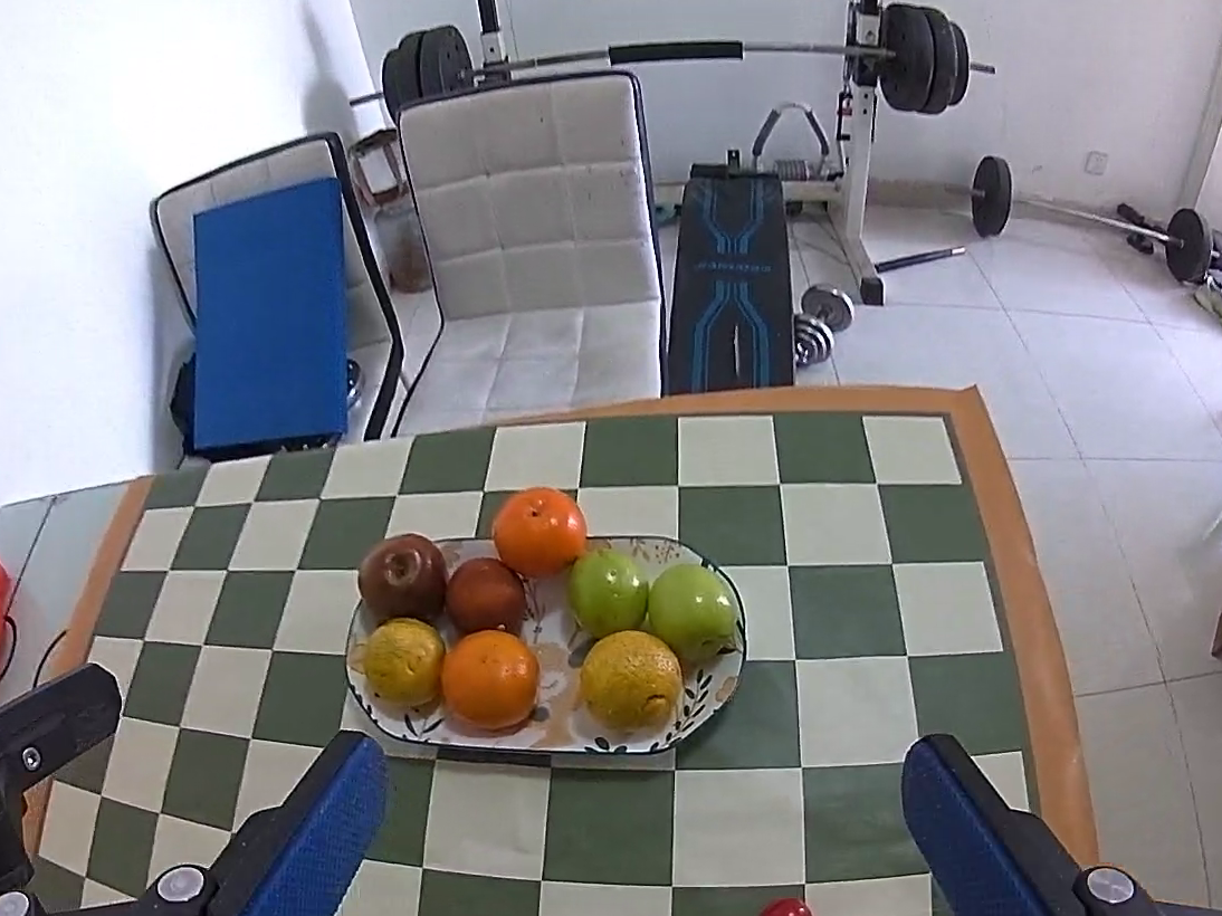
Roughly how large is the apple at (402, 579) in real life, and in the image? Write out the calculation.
Actual size ≈ 5.6 cm
Opposite edges: (401, 535), (403, 617)
Size in the image = √((403 − 401)² + (617 − 535)²) = 82 px
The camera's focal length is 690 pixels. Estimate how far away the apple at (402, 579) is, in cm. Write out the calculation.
Depth = focal length × actual size ÷ size in the image = 690 × 5.6 ÷ 82 = 47.1 cm
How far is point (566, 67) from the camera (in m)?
1.589
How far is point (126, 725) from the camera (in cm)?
46.3
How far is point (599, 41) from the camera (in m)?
1.633
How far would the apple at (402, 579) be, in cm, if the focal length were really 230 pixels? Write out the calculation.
Depth = focal length × actual size ÷ size in the image = 230 × 5.6 ÷ 82 = 15.7 cm
